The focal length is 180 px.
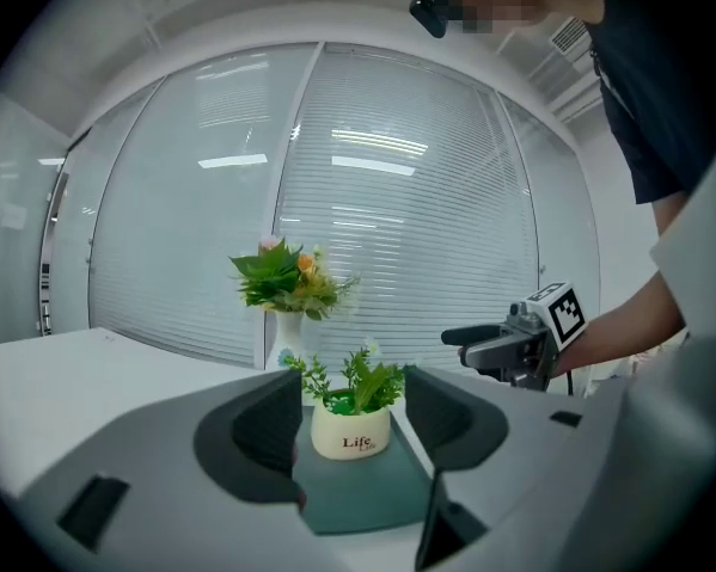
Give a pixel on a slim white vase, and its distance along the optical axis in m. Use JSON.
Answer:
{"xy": [286, 336], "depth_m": 0.318}

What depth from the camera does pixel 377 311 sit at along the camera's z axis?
522 mm

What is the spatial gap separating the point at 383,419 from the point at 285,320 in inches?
9.22

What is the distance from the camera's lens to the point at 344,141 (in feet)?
1.662

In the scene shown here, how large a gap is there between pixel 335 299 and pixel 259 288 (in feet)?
0.444

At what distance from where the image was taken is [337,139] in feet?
1.650

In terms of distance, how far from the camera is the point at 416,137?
539 millimetres

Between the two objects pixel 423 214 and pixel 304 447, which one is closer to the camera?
pixel 304 447

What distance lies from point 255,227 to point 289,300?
1.045 ft

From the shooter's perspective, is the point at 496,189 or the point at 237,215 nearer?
the point at 237,215

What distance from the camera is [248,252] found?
470 millimetres

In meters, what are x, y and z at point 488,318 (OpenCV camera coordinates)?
(0.466, 0.116, 0.560)

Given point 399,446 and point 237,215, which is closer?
point 399,446

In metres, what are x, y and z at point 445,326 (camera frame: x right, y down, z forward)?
(0.281, 0.131, 0.540)

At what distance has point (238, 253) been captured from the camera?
0.467 metres

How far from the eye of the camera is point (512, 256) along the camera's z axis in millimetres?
580

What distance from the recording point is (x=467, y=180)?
0.562 meters

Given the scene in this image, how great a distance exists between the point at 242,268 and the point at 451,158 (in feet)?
2.527
